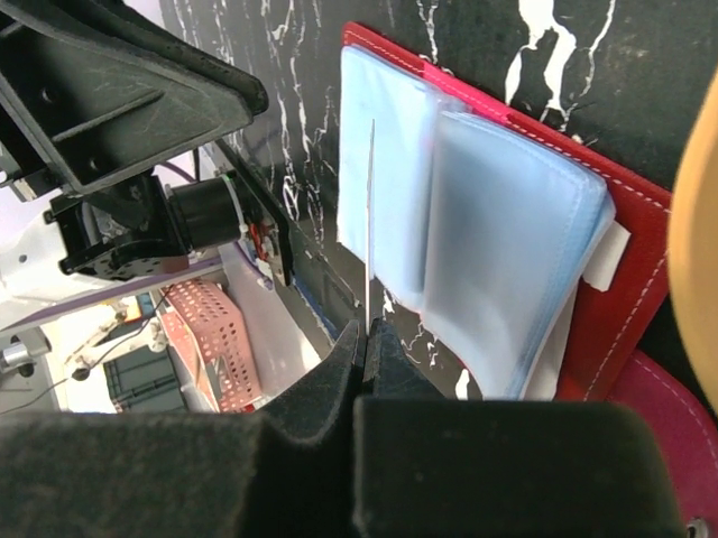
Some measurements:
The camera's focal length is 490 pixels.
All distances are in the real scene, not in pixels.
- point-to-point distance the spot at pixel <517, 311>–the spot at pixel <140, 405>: 2863 mm
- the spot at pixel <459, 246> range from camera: 160 mm
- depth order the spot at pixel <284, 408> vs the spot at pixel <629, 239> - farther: The spot at pixel <629, 239>
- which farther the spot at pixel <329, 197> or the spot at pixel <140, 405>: The spot at pixel <140, 405>
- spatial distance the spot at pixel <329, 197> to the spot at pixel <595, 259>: 188 mm
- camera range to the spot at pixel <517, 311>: 140 mm
